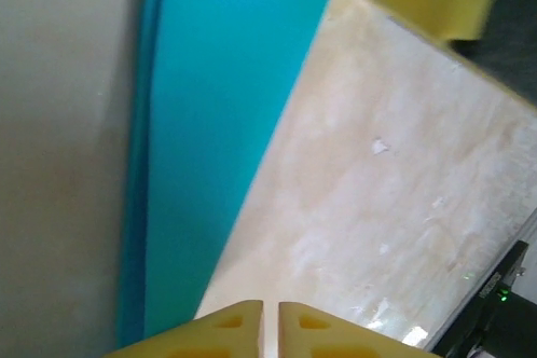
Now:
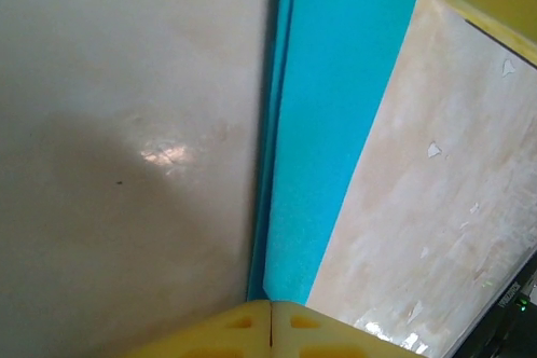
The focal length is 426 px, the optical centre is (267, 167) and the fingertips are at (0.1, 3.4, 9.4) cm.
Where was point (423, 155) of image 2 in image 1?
[367, 153]
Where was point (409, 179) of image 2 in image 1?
[353, 177]
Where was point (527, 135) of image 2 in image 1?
[492, 126]
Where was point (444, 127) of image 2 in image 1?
[390, 123]
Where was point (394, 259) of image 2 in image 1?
[347, 258]
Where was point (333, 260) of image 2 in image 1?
[272, 263]
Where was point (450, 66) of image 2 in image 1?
[387, 61]
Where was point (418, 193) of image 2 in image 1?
[368, 191]
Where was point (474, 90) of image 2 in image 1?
[421, 84]
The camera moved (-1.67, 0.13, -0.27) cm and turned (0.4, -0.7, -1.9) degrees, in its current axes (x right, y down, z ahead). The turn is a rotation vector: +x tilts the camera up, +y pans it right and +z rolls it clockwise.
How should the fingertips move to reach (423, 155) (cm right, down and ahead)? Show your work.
Match in image 1: (367, 153)
Lens distortion: small
Corrected for the turn = (367, 153) rotated by (-0.4, 0.7, 1.9) degrees = (373, 159)
Parallax in x = 373 − 423 = -50 px
Pixels from centre = 373 − 267 = 106 px
Depth = (focal length × move right − pixels from centre × move ahead) / parallax = (426 × (-1.67) − 106 × (-0.27)) / (-50) = (-711.42 − (-28.62)) / (-50) = -682.8 / (-50) = 13.7 cm
Right of the camera = (x − centre x) × depth / focal length = (423 − 267) × 13.7 / 426 = 5.0 cm
Down from the camera = (y − centre y) × depth / focal length = (155 − 167) × 13.7 / 426 = -0.4 cm
Offset = (right, down, depth) − fingertips = (5.0, -0.4, 13.7) − (0.1, 3.4, 9.4) = (4.9, -3.8, 4.3) cm
Would closing now pinch that exact spot? no
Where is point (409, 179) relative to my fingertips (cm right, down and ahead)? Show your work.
Match in image 1: (353, 177)
Lens distortion: small
Corrected for the turn = (353, 177) rotated by (-0.4, 0.7, 1.9) degrees = (358, 183)
Parallax in x = 358 − 409 = -51 px
Pixels from centre = 358 − 267 = 91 px
Depth = (focal length × move right − pixels from centre × move ahead) / parallax = (426 × (-1.67) − 91 × (-0.27)) / (-51) = (-711.42 − (-24.57)) / (-51) = -686.85 / (-51) = 13.5 cm
Right of the camera = (x − centre x) × depth / focal length = (409 − 267) × 13.5 / 426 = 4.5 cm
Down from the camera = (y − centre y) × depth / focal length = (179 − 167) × 13.5 / 426 = 0.4 cm
Offset = (right, down, depth) − fingertips = (4.5, 0.4, 13.5) − (0.1, 3.4, 9.4) = (4.4, -3.0, 4.1) cm
Would closing now pinch that exact spot? no
